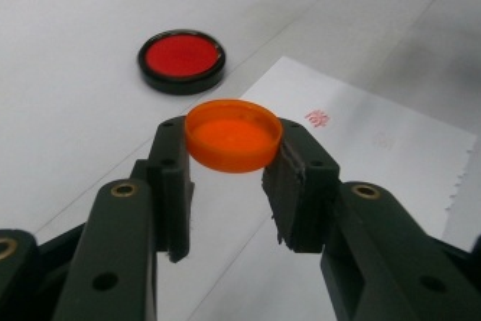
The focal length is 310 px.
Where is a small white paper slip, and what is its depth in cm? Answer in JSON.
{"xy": [396, 149], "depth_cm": 20.6}
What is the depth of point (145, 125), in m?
0.22
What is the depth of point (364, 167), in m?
0.20
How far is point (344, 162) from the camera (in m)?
0.20
